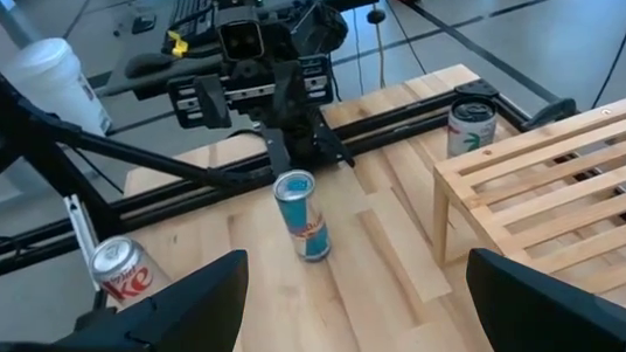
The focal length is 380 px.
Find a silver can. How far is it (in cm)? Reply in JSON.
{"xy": [127, 273], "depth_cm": 45.4}
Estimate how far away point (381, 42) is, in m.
2.89
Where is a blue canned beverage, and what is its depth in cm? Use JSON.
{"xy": [294, 185], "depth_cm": 46.6}
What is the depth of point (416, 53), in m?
2.69
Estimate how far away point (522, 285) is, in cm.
8.1
